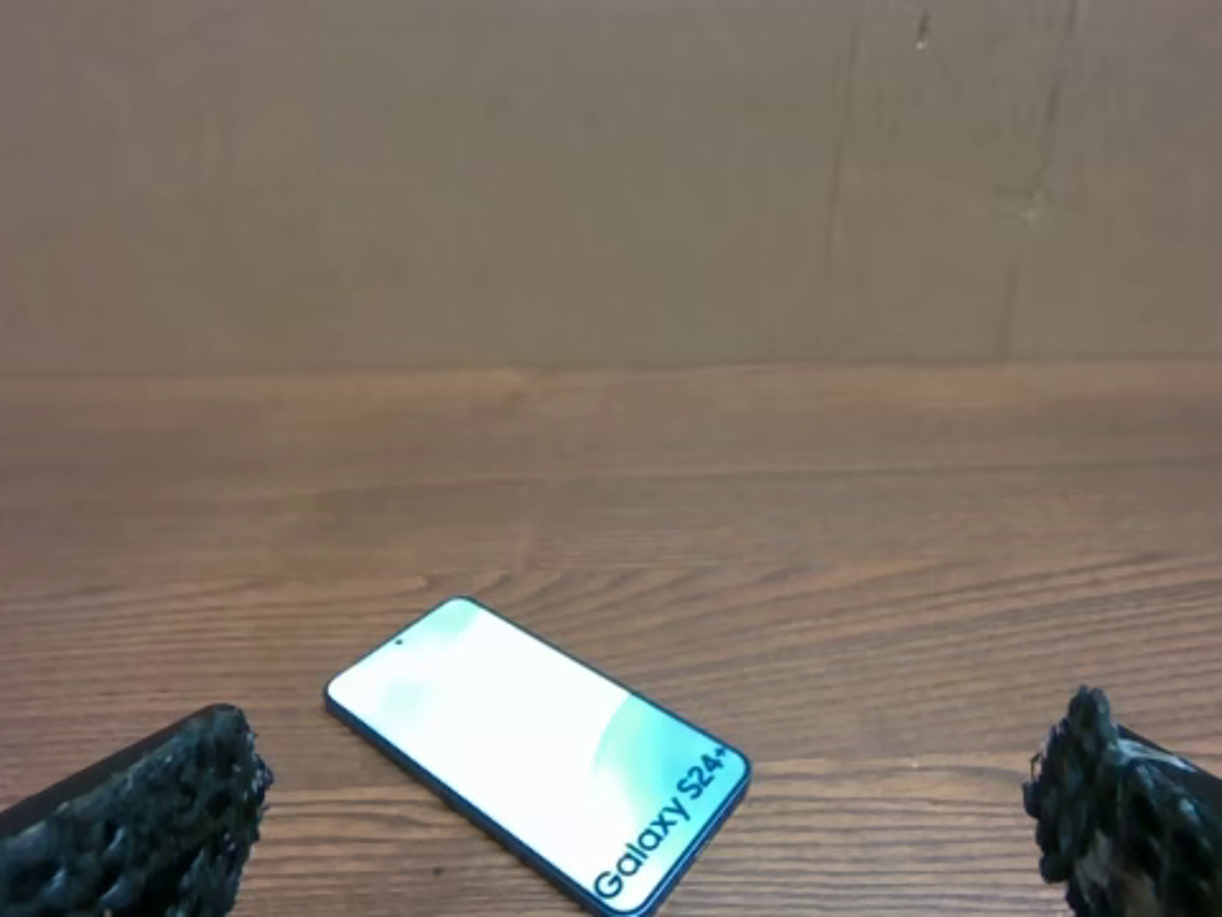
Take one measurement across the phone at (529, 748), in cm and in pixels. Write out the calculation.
True size: about 7.4 cm
Endpoints: (473, 822), (590, 668)
Size in the image = sqrt((590 - 473)^2 + (822 - 668)^2) = 193 px
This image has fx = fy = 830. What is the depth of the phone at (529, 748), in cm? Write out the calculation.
Distance = focal length * true size / size in the image = 830 * 7.4 / 193 = 31.8 cm
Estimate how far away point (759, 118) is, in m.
0.55
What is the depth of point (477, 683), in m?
0.33
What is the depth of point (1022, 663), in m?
0.35
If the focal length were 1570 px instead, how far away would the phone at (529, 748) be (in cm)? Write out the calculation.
Distance = focal length * true size / size in the image = 1570 * 7.4 / 193 = 60.2 cm
